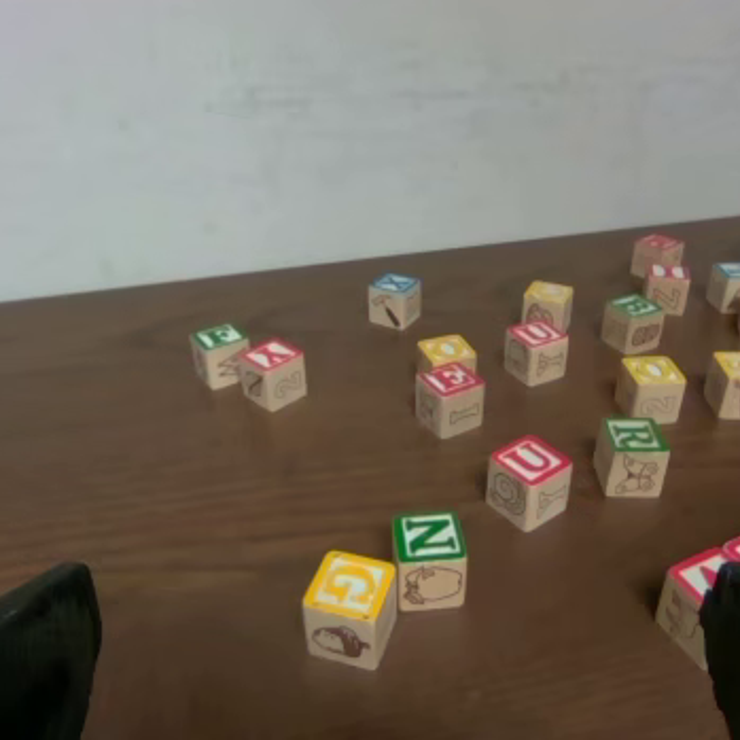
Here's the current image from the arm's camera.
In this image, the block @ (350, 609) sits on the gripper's left.
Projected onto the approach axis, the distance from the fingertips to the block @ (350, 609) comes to 12.2 cm.
